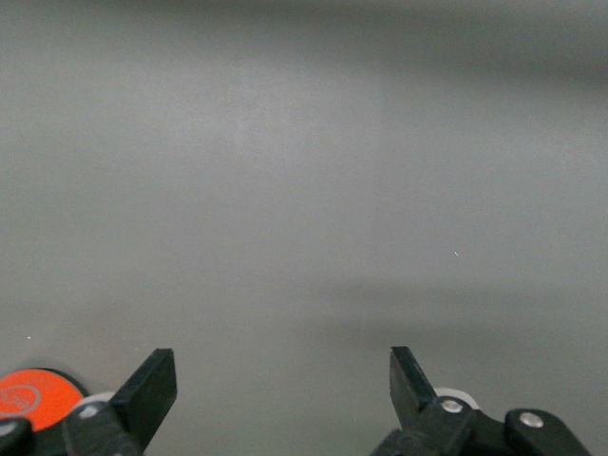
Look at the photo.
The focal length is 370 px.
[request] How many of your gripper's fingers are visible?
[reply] Two fingers.
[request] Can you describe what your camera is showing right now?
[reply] I see a mostly empty, plain grey surface with soft shadows across it. My two black gripper fingers reach in from the bottom corners. Near the left one is a round orange object with faint markings on it.
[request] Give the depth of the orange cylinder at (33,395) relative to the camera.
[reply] 55.3 cm
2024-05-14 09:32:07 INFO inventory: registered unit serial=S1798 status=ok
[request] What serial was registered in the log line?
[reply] The registered serial was S1798.
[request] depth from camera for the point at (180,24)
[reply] 55.4 cm
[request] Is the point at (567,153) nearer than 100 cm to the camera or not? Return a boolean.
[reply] true
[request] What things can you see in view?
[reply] I can see my two black gripper fingers, a round orange object and a grey surface.
